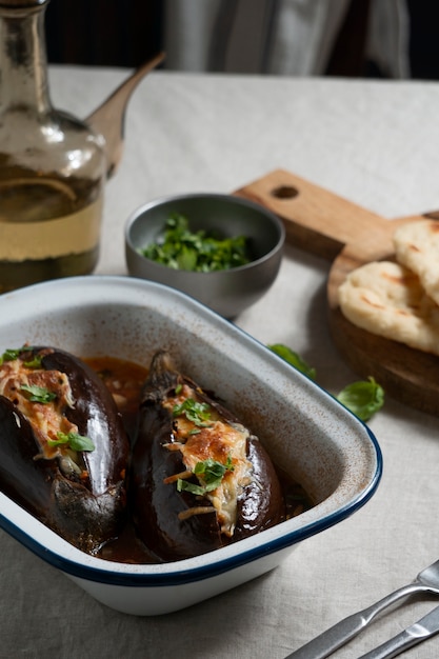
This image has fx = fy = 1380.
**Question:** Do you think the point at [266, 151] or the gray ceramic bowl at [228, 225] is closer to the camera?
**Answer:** the gray ceramic bowl at [228, 225]

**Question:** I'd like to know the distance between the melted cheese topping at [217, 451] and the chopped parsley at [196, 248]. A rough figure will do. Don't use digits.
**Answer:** twenty-seven centimetres

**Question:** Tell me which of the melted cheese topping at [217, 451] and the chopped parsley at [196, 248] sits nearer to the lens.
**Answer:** the melted cheese topping

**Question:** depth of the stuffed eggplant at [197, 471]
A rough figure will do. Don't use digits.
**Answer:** seventy-six centimetres

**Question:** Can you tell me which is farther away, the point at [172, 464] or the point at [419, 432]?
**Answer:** the point at [419, 432]

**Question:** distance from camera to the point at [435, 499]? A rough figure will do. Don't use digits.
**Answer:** eighty-six centimetres

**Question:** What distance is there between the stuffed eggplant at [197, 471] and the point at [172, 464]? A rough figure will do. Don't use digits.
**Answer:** two centimetres

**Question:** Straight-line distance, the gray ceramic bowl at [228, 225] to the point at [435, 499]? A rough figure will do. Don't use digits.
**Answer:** thirty centimetres

